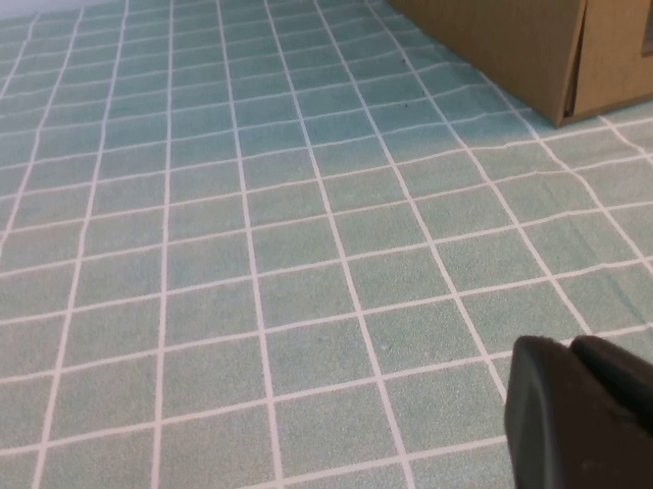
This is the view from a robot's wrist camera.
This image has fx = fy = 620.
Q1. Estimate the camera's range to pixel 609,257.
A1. It's 29.7 cm away.

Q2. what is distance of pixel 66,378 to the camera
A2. About 27.5 cm from the camera.

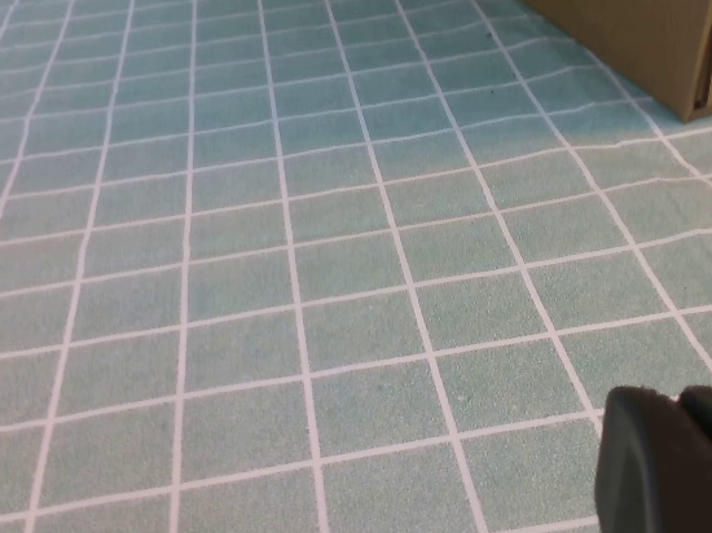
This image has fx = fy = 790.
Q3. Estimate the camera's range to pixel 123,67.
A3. It's 49.6 cm away.

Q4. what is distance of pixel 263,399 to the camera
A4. About 27.9 cm from the camera.

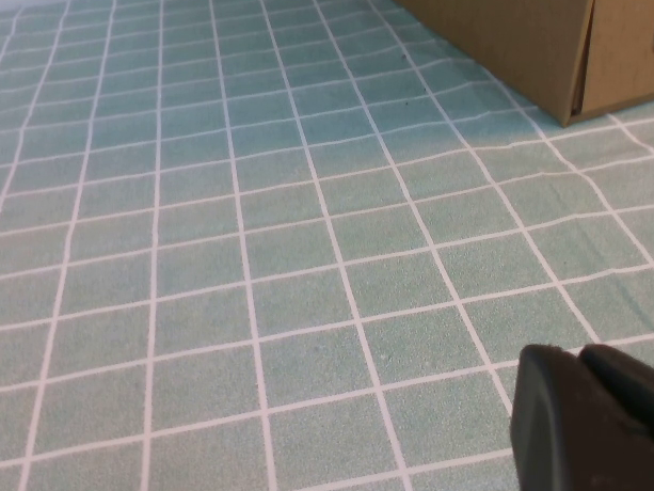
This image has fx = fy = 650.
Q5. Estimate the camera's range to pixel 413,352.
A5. It's 27.0 cm away.

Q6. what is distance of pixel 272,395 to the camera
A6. About 26.0 cm from the camera.

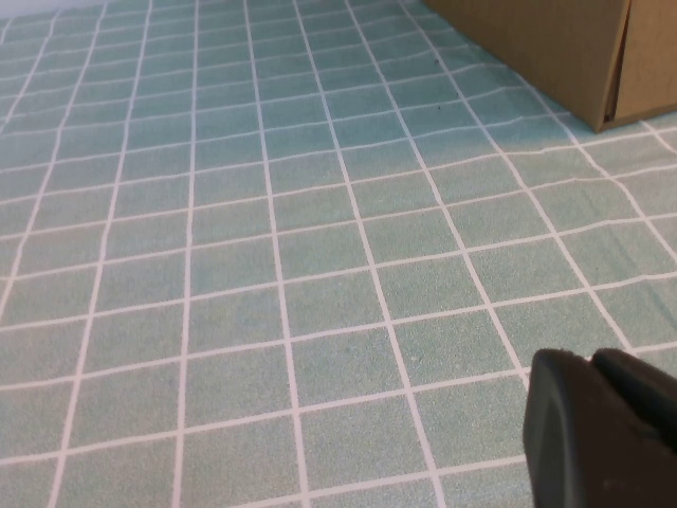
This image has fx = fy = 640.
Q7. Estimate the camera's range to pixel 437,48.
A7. It's 48.9 cm away.

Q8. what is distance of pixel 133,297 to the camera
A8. About 31.7 cm from the camera.

